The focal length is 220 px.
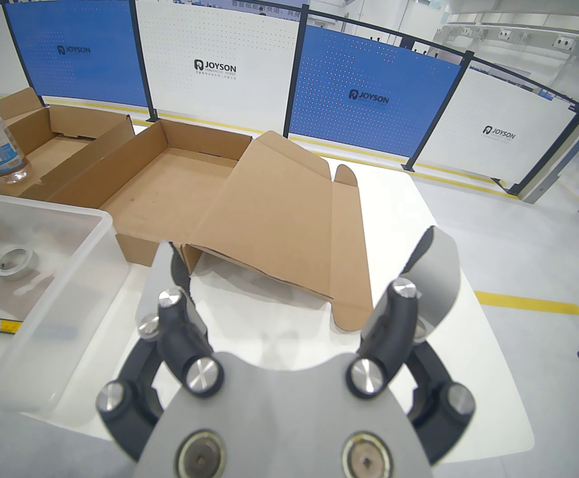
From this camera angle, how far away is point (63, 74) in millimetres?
2082

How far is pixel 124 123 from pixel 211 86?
2103mm

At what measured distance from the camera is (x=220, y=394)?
0.055 meters

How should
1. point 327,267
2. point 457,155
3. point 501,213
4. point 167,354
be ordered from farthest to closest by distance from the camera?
point 457,155
point 501,213
point 327,267
point 167,354

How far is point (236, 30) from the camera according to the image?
5.817 ft

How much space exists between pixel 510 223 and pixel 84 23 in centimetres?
442.0

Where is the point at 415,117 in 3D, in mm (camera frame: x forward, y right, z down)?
(2094, 1247, -1115)

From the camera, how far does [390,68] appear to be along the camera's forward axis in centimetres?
183.8

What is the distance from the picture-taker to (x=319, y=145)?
240.6 centimetres

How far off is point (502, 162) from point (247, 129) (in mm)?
2841

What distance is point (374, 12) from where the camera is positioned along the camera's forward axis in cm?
191.1

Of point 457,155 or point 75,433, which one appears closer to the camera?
point 75,433

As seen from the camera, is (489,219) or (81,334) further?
(489,219)

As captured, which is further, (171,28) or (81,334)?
(171,28)

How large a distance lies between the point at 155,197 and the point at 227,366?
0.412 metres

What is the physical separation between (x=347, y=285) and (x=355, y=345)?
82 millimetres

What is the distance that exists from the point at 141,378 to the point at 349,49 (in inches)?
94.97

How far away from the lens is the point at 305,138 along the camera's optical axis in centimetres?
241.7

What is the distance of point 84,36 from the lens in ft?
5.975

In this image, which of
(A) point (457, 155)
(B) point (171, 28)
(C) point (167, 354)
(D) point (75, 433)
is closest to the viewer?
(C) point (167, 354)

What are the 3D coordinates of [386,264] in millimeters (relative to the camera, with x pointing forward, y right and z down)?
(370, 166, 59)

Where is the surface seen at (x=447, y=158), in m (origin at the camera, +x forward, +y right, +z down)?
(2.318, 1.735, -0.784)

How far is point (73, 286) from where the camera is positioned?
18.7 centimetres
